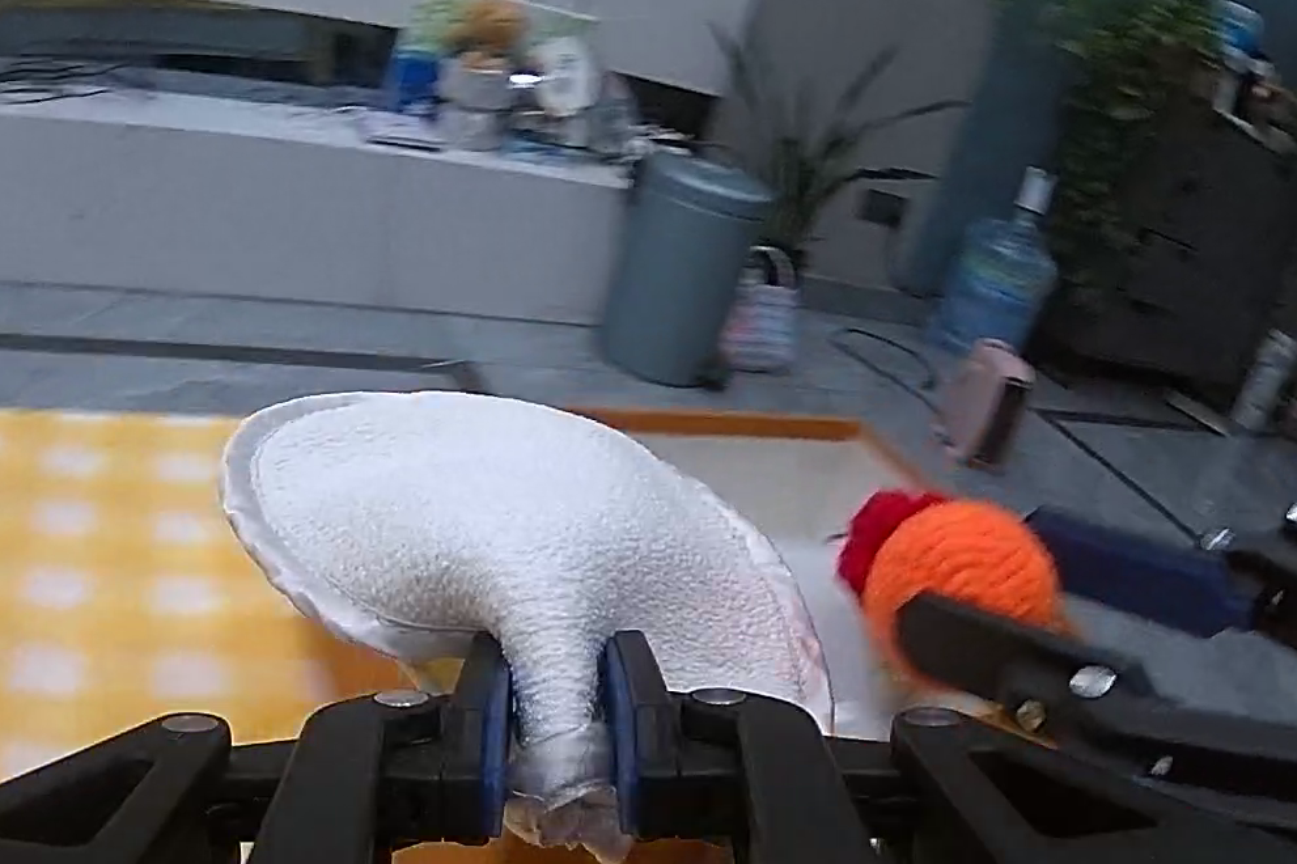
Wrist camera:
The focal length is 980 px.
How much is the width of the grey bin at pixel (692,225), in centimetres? 22.1 centimetres
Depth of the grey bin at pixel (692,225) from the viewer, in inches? 67.0 inches
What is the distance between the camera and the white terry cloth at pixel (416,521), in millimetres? 162 millimetres
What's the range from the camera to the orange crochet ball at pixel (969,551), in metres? 0.188 metres
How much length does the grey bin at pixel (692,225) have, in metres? 0.425 metres
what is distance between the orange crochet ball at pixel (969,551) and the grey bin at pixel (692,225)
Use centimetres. 156.7 centimetres
